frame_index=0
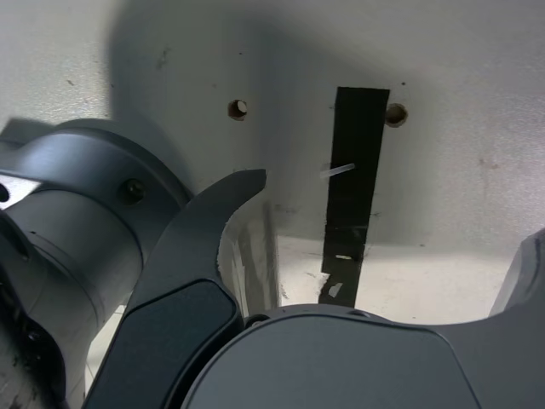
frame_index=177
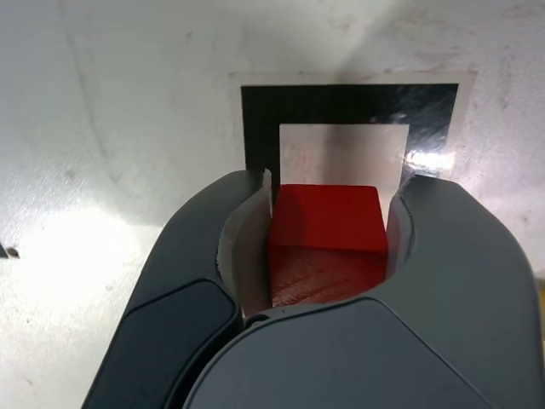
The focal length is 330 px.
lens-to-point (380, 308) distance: 0.060 m
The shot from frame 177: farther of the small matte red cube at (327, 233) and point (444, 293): the small matte red cube at (327, 233)
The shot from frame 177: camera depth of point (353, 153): 0.165 m
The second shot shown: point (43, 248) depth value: 0.217 m
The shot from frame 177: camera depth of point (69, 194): 0.195 m
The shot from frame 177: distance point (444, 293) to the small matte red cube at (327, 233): 0.051 m
